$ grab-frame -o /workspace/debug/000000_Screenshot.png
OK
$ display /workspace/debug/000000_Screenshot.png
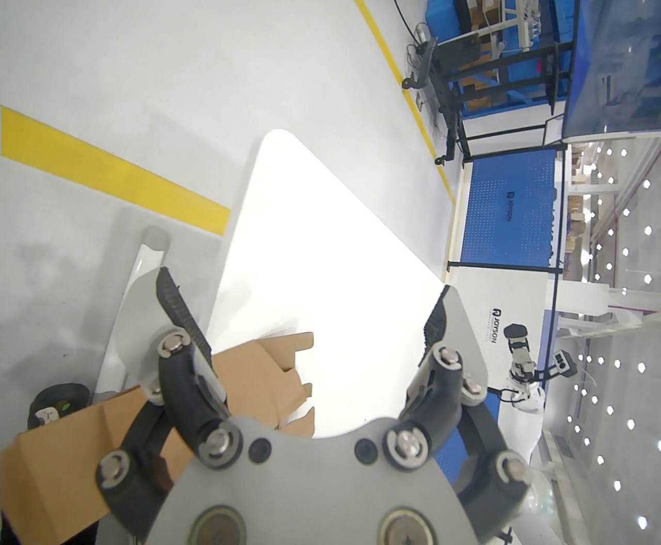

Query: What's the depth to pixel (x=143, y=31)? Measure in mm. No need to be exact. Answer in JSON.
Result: {"value_mm": 587}
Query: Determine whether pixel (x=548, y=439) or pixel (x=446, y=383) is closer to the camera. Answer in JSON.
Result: {"value": "pixel (x=446, y=383)"}
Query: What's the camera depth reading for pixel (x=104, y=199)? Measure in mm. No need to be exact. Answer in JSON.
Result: {"value_mm": 589}
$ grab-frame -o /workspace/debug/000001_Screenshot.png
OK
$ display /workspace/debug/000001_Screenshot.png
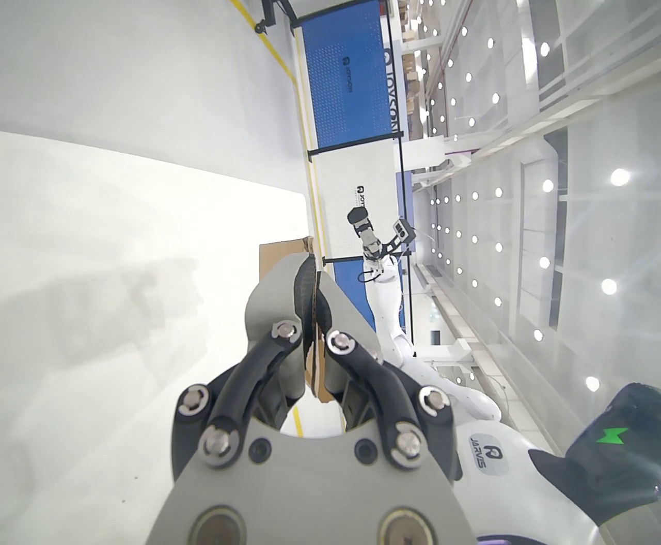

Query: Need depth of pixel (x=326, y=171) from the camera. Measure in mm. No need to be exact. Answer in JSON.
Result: {"value_mm": 3257}
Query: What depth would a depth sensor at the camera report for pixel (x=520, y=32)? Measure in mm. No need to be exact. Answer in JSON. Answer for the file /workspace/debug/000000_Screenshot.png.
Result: {"value_mm": 1657}
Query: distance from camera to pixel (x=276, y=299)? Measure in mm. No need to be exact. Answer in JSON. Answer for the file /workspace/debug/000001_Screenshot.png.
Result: {"value_mm": 106}
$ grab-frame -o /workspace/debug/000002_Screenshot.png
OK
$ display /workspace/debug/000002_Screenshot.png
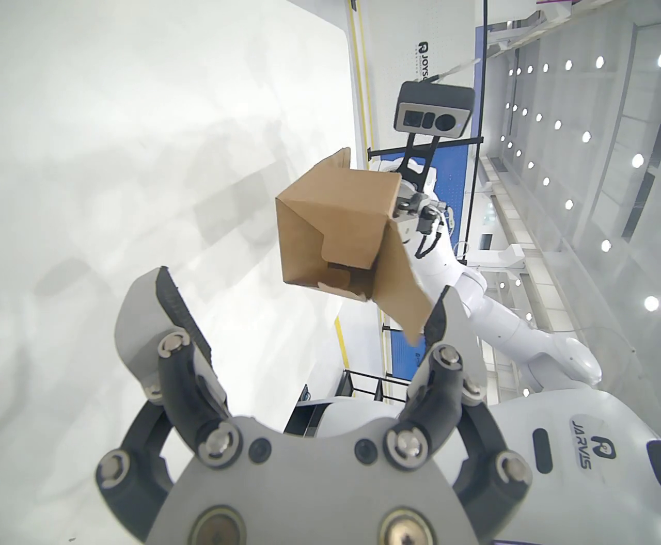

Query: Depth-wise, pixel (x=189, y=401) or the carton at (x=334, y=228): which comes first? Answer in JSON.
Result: {"value": "pixel (x=189, y=401)"}
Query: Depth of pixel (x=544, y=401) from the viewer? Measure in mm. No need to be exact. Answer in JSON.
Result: {"value_mm": 403}
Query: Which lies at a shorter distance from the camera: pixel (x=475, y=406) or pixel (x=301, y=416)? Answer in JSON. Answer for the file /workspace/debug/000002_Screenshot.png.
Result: {"value": "pixel (x=475, y=406)"}
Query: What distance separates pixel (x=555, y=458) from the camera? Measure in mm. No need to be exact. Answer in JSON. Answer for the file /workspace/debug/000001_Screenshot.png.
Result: {"value_mm": 443}
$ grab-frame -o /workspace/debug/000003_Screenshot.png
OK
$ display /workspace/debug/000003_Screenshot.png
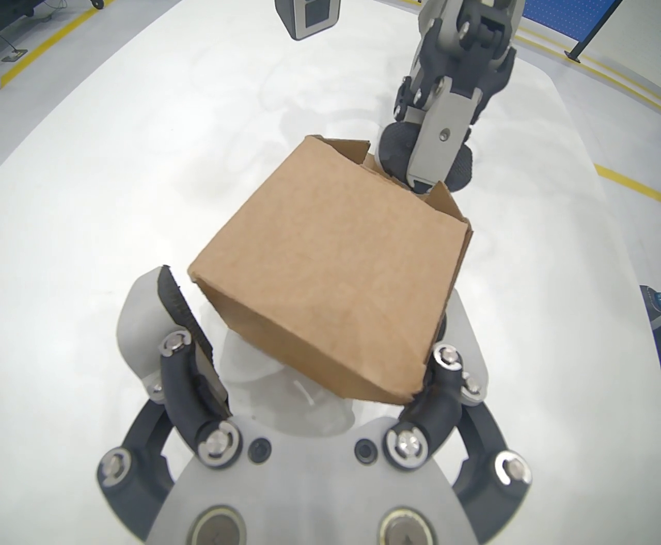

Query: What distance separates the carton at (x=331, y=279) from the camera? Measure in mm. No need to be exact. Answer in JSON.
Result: {"value_mm": 96}
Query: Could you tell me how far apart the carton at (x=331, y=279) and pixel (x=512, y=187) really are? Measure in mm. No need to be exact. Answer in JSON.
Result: {"value_mm": 268}
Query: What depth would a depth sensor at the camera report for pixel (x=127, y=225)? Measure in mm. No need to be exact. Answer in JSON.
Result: {"value_mm": 164}
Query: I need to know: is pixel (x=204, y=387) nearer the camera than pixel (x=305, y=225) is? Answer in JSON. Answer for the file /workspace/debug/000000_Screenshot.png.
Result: {"value": true}
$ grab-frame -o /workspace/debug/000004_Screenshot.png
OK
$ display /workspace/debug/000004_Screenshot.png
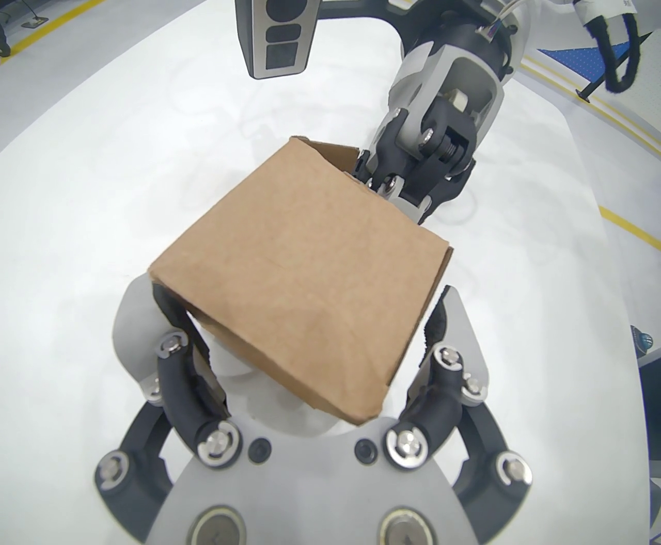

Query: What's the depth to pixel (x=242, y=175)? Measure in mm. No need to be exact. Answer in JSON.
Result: {"value_mm": 191}
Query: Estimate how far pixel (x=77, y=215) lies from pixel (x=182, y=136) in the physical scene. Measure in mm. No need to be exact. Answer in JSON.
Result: {"value_mm": 97}
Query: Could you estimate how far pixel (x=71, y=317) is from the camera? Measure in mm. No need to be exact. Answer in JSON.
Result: {"value_mm": 127}
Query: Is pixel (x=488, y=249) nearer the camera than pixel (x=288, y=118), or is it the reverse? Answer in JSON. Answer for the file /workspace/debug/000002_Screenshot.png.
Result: {"value": "pixel (x=288, y=118)"}
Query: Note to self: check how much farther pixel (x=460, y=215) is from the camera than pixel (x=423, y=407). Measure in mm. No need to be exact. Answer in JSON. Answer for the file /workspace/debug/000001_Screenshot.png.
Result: {"value_mm": 6376}
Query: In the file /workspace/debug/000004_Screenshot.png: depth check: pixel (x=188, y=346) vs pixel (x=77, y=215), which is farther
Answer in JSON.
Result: {"value": "pixel (x=77, y=215)"}
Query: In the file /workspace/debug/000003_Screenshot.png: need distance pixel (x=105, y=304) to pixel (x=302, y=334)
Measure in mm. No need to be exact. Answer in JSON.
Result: {"value_mm": 134}
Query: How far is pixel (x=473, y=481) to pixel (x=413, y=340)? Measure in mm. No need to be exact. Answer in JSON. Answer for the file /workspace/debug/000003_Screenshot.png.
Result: {"value_mm": 42}
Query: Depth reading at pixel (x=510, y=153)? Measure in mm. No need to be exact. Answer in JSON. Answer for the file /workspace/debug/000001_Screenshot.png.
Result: {"value_mm": 4593}
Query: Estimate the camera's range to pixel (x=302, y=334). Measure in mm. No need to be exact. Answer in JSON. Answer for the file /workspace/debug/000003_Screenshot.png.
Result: {"value_mm": 84}
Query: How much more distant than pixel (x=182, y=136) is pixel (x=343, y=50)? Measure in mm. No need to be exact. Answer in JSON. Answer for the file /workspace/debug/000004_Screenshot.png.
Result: {"value_mm": 109}
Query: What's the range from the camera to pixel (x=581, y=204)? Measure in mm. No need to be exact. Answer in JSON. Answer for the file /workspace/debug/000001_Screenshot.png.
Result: {"value_mm": 3351}
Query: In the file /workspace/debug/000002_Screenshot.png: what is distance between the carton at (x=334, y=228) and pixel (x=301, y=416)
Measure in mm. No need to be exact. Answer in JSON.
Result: {"value_mm": 760}
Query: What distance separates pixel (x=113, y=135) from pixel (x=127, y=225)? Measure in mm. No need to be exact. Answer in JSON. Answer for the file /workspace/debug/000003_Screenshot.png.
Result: {"value_mm": 94}
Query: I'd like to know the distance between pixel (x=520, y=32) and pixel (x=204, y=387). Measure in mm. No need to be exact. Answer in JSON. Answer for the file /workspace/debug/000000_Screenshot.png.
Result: {"value_mm": 2940}
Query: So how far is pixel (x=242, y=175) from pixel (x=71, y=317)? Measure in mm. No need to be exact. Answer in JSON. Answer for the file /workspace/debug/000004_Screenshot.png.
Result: {"value_mm": 142}
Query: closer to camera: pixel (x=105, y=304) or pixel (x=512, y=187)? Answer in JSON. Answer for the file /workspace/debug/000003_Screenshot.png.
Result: {"value": "pixel (x=105, y=304)"}
